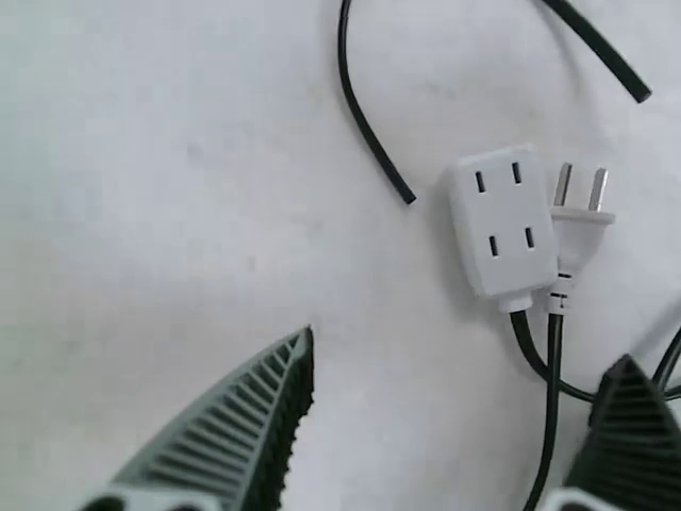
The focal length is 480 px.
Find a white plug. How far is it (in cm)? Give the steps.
Pixel: (497, 194)
Edge pixels: (488, 153), (521, 309)
Span in pixels = sqrt((521 - 488)**2 + (309 - 153)**2) = 159 px
Actual span ~ 5.5 cm
Depth = focal length * actual span / span in pixels = 480 * 5.5 / 159 = 16.6 cm
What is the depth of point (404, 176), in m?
0.180
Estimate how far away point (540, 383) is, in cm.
18.2
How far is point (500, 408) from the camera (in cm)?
18.3
